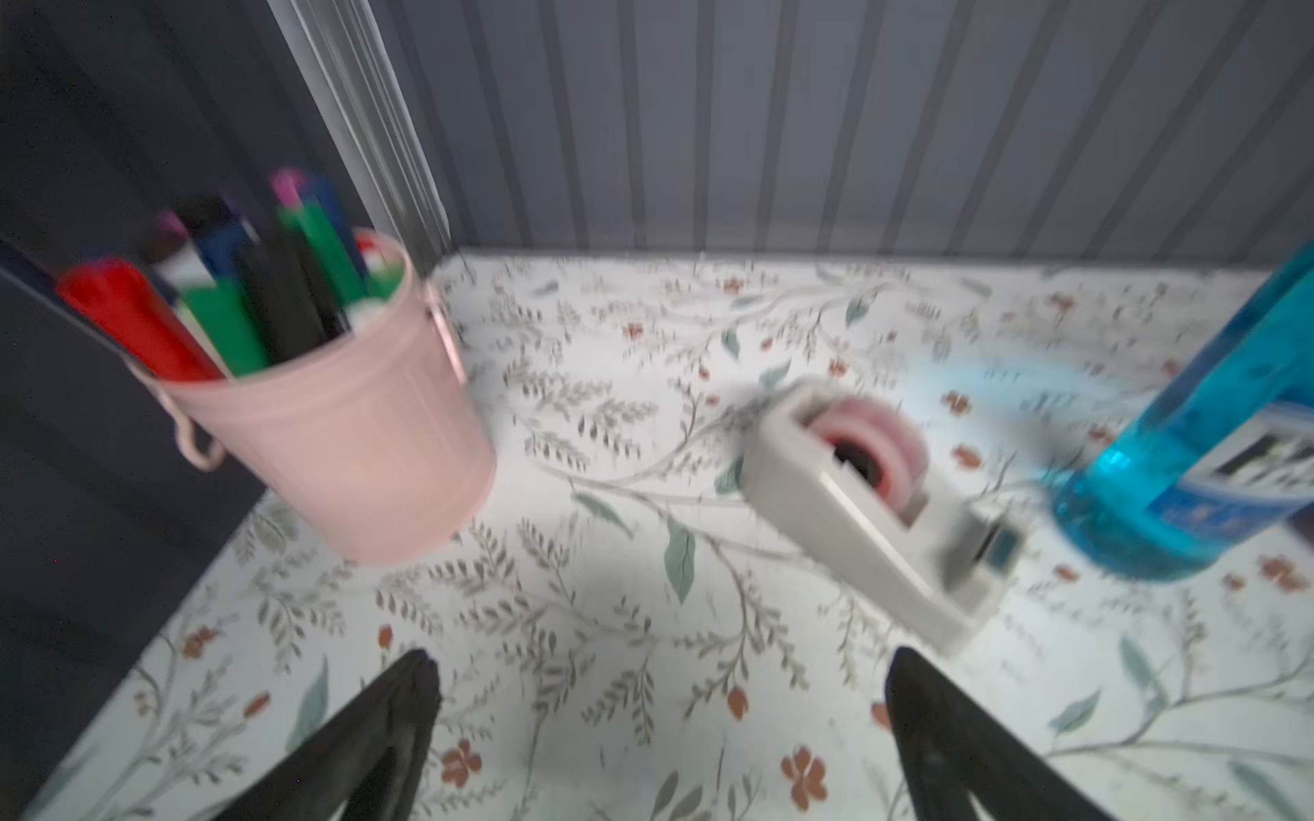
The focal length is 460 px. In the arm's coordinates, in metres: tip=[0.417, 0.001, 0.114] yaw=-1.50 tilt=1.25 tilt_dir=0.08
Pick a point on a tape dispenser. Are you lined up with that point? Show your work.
Tape dispenser: at (842, 480)
Going straight down, the gripper lands at: (670, 770)
Gap right in the image ~ 0.076 m
Gap up in the image ~ 0.086 m
Image right, in the arm's axes = (cos(yaw), sin(yaw)) = (cos(-1.50), sin(-1.50)) = (0.071, -0.997)
Image up, in the arm's axes = (-sin(yaw), cos(yaw)) = (0.997, 0.071)
Move = gap right * image right + gap up * image up = 0.076 * (0.071, -0.997) + 0.086 * (0.997, 0.071) = (0.091, -0.070) m
New position = tip + move = (0.417, 0.001) + (0.091, -0.070) = (0.508, -0.069) m
Distance to move = sqrt(0.091**2 + (-0.070)**2) = 0.115 m
Lined up (within 0.02 m)? 0.115 >= 0.02, so no
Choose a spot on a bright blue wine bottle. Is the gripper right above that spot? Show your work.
Bright blue wine bottle: at (1156, 477)
Going straight down, the gripper lands at: (670, 770)
Gap right in the image ~ 0.195 m
Gap up in the image ~ 0.077 m
Image right, in the arm's axes = (cos(yaw), sin(yaw)) = (cos(-1.50), sin(-1.50)) = (0.071, -0.997)
Image up, in the arm's axes = (-sin(yaw), cos(yaw)) = (0.997, 0.071)
Move = gap right * image right + gap up * image up = 0.195 * (0.071, -0.997) + 0.077 * (0.997, 0.071) = (0.091, -0.189) m
New position = tip + move = (0.417, 0.001) + (0.091, -0.189) = (0.508, -0.188) m
Distance to move = sqrt(0.091**2 + (-0.189)**2) = 0.210 m
Lined up (within 0.02 m)? 0.210 >= 0.02, so no
